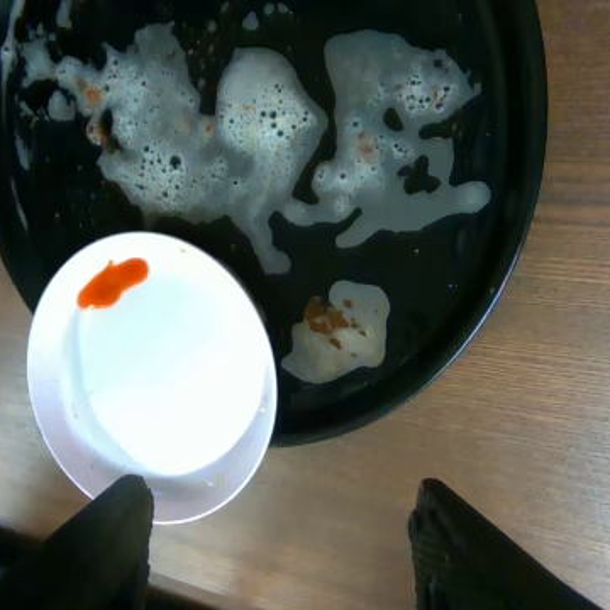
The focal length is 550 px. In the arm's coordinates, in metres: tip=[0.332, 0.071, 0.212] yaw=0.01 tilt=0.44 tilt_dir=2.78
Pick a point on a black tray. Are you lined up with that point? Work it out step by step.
Black tray: pixel (443, 285)
Going straight down, the gripper lands at: (448, 269)
Gap right in the image ≈ -0.002 m
Gap up in the image ≈ -0.009 m
Image right, in the arm's axes = (cos(yaw), sin(yaw)) = (cos(0.01), sin(0.01)) = (1.000, 0.010)
Image up, in the arm's axes = (-sin(yaw), cos(yaw)) = (-0.010, 1.000)
Move = gap right × image right + gap up × image up = -0.002 × (1.000, 0.010) + (-0.009) × (-0.010, 1.000) = (-0.002, -0.009) m
New position = tip + move = (0.332, 0.071) + (-0.002, -0.009) = (0.330, 0.062) m
Distance to move = √((-0.002)² + (-0.009)²) = 0.009 m
Lined up (within 0.02 m)? 0.009 < 0.02, so yes
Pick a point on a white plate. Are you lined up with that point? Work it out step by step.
White plate: pixel (149, 366)
Going straight down, the gripper lands at: (448, 269)
Gap right in the image ≈ -0.186 m
Gap up in the image ≈ -0.082 m
Image right, in the arm's axes = (cos(yaw), sin(yaw)) = (cos(0.01), sin(0.01)) = (1.000, 0.010)
Image up, in the arm's axes = (-sin(yaw), cos(yaw)) = (-0.010, 1.000)
Move = gap right × image right + gap up × image up = -0.186 × (1.000, 0.010) + (-0.082) × (-0.010, 1.000) = (-0.185, -0.084) m
New position = tip + move = (0.332, 0.071) + (-0.185, -0.084) = (0.147, -0.013) m
Distance to move = √((-0.185)² + (-0.084)²) = 0.203 m
Lined up (within 0.02 m)? 0.203 ≥ 0.02, so no
